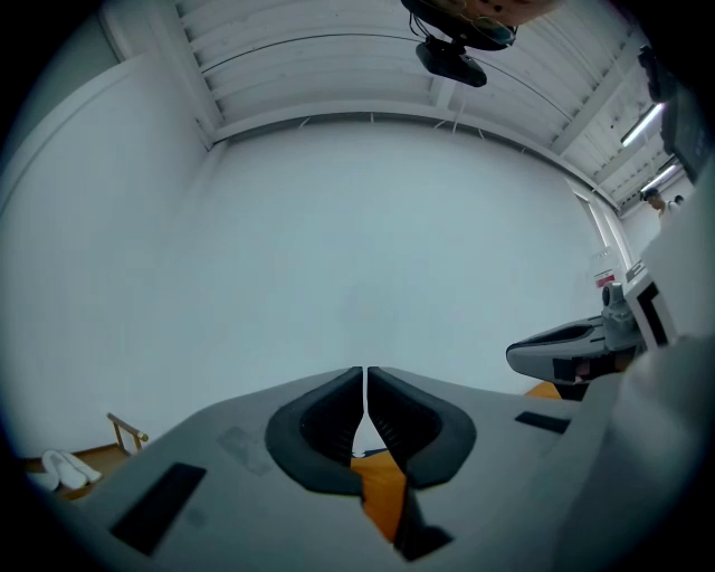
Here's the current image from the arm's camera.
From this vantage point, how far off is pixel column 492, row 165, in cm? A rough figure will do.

Roughly 95 centimeters.

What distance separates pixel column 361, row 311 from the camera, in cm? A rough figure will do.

Roughly 61 centimeters.

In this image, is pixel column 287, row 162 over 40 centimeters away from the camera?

Yes.

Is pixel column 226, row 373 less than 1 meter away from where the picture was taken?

Yes.

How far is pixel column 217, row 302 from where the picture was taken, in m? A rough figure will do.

Roughly 0.59 meters.

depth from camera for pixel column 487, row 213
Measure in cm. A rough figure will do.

Roughly 78 centimeters.

